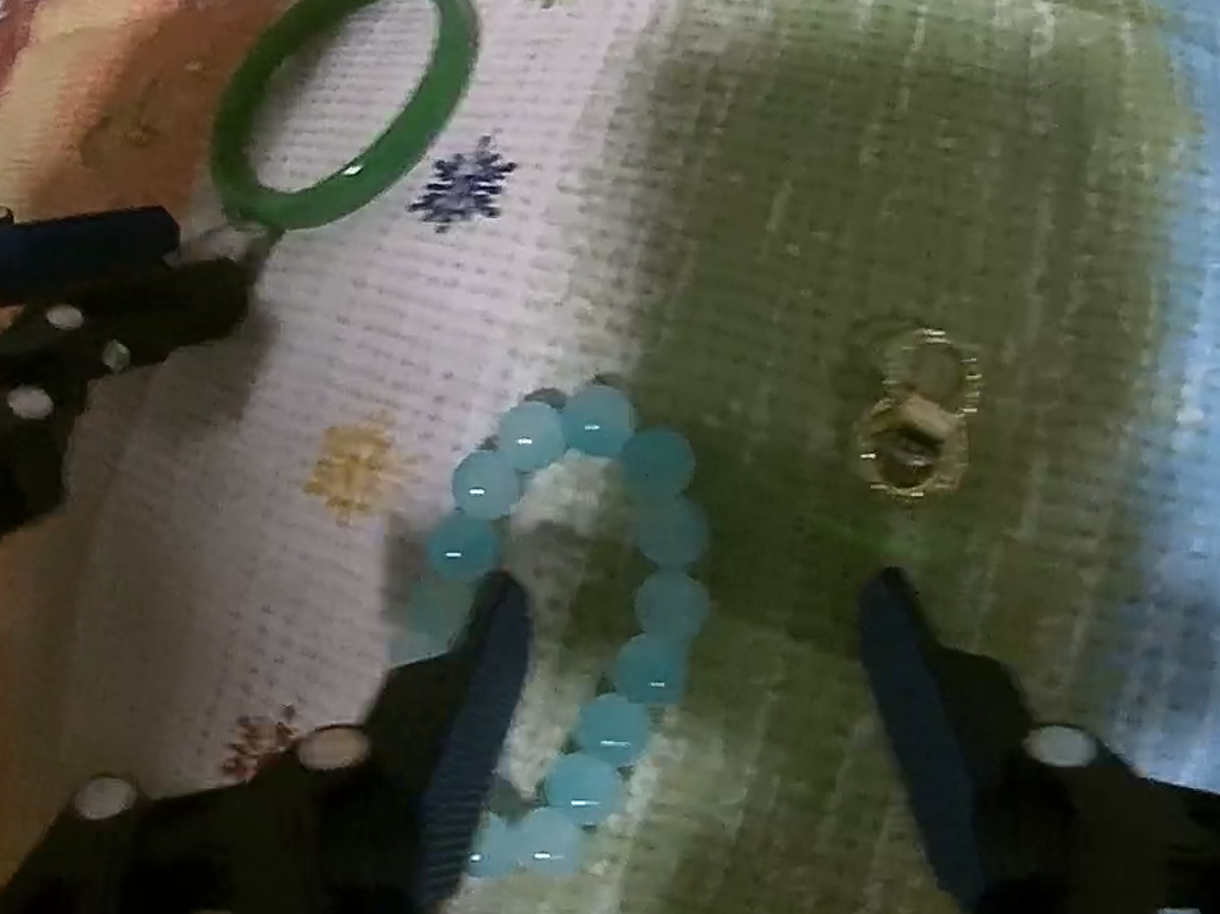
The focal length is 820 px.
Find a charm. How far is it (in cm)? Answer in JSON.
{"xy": [911, 438], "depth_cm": 12.3}
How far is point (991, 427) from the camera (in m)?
0.121
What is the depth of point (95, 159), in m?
0.185
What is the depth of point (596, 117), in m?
0.151
